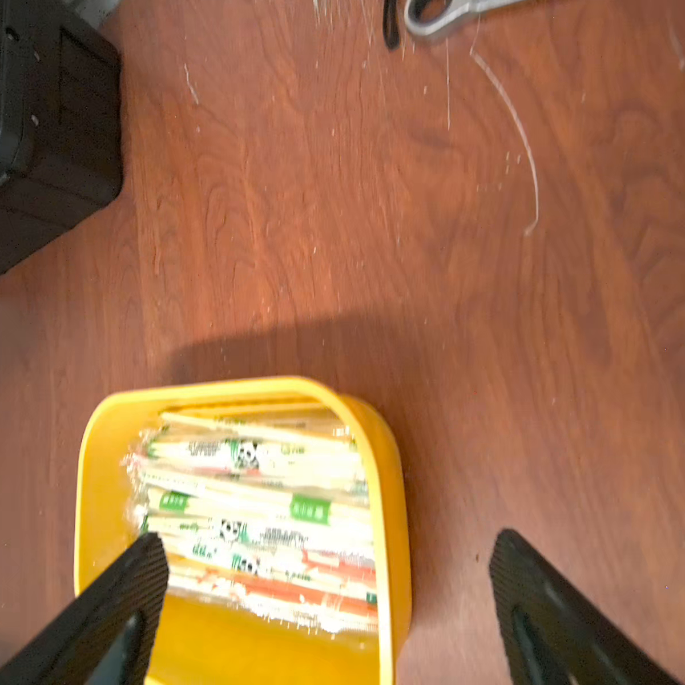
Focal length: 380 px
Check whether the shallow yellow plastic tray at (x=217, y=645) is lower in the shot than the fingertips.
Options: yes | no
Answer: yes
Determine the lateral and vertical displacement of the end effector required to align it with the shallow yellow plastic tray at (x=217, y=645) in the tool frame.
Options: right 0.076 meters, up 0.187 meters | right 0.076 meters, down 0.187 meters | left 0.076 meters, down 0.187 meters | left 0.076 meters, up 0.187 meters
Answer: left 0.076 meters, down 0.187 meters
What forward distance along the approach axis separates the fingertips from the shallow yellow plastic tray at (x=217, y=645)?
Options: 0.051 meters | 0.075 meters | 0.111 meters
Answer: 0.075 meters
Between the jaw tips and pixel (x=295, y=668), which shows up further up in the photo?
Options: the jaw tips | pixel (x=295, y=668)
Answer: the jaw tips
